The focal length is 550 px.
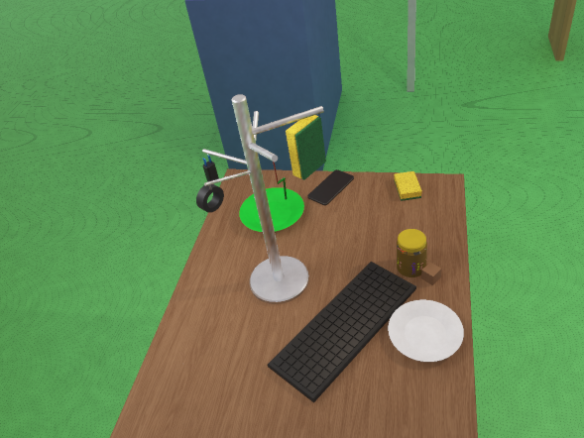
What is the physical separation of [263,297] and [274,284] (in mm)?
44

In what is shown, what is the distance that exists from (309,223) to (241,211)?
0.192 meters

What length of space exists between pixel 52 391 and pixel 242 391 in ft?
4.667

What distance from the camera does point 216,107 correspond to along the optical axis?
9.341 feet

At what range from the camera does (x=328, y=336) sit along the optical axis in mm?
1186

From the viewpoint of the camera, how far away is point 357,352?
1156mm

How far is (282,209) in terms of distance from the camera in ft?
4.985

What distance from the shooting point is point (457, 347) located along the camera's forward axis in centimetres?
112.4

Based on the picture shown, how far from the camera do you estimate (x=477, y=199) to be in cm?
270.1

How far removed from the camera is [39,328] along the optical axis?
2.476m

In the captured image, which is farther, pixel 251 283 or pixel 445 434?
pixel 251 283

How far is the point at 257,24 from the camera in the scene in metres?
2.482

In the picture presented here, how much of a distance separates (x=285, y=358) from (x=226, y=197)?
1.918 feet

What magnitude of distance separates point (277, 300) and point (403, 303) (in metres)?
0.287

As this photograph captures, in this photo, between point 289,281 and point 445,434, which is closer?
point 445,434

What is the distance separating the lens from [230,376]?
1.168m

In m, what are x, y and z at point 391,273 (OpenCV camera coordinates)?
(0.233, 0.127, 1.293)

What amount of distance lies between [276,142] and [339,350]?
1908mm

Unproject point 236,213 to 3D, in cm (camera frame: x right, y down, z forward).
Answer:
(-15.4, -1.5, 153.8)

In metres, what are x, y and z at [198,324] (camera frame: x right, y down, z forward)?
(-0.213, 0.242, 1.277)
